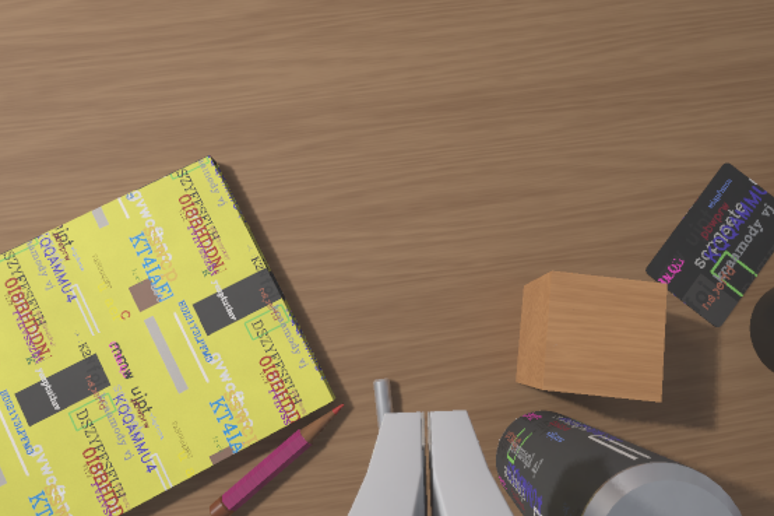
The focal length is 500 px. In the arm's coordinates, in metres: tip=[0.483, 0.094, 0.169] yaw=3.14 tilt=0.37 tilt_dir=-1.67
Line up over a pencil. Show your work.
Pencil: at (268, 467)
Spot straight below the gripper: (414, 394)
Error right in the picture ≈ -0.077 m
Error up in the picture ≈ -0.034 m
Picture right, in the arm's axes = (cos(yaw), sin(yaw)) = (cos(3.14), sin(3.14)) = (-1.000, 0.002)
Picture up, in the arm's axes = (-sin(yaw), cos(yaw)) = (-0.002, -1.000)
Move = error right × picture right + error up × picture up = -0.077 × (-1.000, 0.002) + (-0.034) × (-0.002, -1.000) = (0.077, 0.034) m
New position = tip + move = (0.483, 0.094) + (0.077, 0.034) = (0.560, 0.128) m
Length of the move = √(0.077² + 0.034²) = 0.084 m
Lined up to begin with (within 0.02 m)? 0.084 ≥ 0.02, so no
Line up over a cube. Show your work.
Cube: at (593, 336)
Spot straight below the gripper: (414, 394)
Error right in the picture ≈ 0.082 m
Error up in the picture ≈ 0.027 m
Picture right, in the arm's axes = (cos(yaw), sin(yaw)) = (cos(3.14), sin(3.14)) = (-1.000, 0.002)
Picture up, in the arm's axes = (-sin(yaw), cos(yaw)) = (-0.002, -1.000)
Move = error right × picture right + error up × picture up = 0.082 × (-1.000, 0.002) + 0.027 × (-0.002, -1.000) = (-0.082, -0.027) m
New position = tip + move = (0.483, 0.094) + (-0.082, -0.027) = (0.401, 0.067) m
Length of the move = √((-0.082)² + (-0.027)²) = 0.086 m
Lined up to begin with (within 0.02 m)? 0.086 ≥ 0.02, so no
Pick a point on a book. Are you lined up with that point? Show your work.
Book: at (127, 362)
Spot straight below the gripper: (414, 394)
Error right in the picture ≈ -0.149 m
Error up in the picture ≈ 0.024 m
Picture right, in the arm's axes = (cos(yaw), sin(yaw)) = (cos(3.14), sin(3.14)) = (-1.000, 0.002)
Picture up, in the arm's axes = (-sin(yaw), cos(yaw)) = (-0.002, -1.000)
Move = error right × picture right + error up × picture up = -0.149 × (-1.000, 0.002) + 0.024 × (-0.002, -1.000) = (0.149, -0.024) m
New position = tip + move = (0.483, 0.094) + (0.149, -0.024) = (0.632, 0.070) m
Length of the move = √(0.149² + (-0.024)²) = 0.151 m
Lined up (within 0.02 m)? 0.151 ≥ 0.02, so no
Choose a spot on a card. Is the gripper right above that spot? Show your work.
Card: at (721, 245)
Spot straight below the gripper: (414, 394)
Error right in the picture ≈ 0.183 m
Error up in the picture ≈ 0.077 m
Picture right, in the arm's axes = (cos(yaw), sin(yaw)) = (cos(3.14), sin(3.14)) = (-1.000, 0.002)
Picture up, in the arm's axes = (-sin(yaw), cos(yaw)) = (-0.002, -1.000)
Move = error right × picture right + error up × picture up = 0.183 × (-1.000, 0.002) + 0.077 × (-0.002, -1.000) = (-0.183, -0.077) m
New position = tip + move = (0.483, 0.094) + (-0.183, -0.077) = (0.300, 0.017) m
Length of the move = √((-0.183)² + (-0.077)²) = 0.199 m
Lined up (within 0.02 m)? 0.199 ≥ 0.02, so no
